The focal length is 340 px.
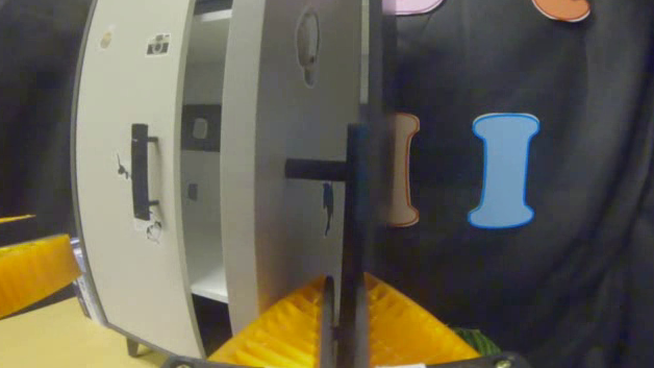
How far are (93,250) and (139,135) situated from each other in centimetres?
29.3

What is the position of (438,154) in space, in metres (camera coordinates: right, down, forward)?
(0.253, -0.070, 0.720)

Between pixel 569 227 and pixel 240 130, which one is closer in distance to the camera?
pixel 240 130

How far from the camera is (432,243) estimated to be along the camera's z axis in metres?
0.762

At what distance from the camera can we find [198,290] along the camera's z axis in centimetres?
49.1

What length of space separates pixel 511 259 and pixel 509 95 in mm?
440

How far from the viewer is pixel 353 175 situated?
0.420 ft

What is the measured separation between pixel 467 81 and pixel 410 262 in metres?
0.504

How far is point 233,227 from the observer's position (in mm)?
106

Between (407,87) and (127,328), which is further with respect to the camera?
(407,87)

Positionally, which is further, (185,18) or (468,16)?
(468,16)

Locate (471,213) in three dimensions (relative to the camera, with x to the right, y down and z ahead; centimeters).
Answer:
(33.1, 8.5, 72.0)

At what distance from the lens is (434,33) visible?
26.28 inches

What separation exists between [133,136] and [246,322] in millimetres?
344

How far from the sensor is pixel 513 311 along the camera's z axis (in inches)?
28.37

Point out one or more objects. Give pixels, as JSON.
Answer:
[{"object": "door", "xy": [284, 99]}]

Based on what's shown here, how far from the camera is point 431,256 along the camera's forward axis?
2.521ft

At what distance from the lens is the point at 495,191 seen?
2.271 feet
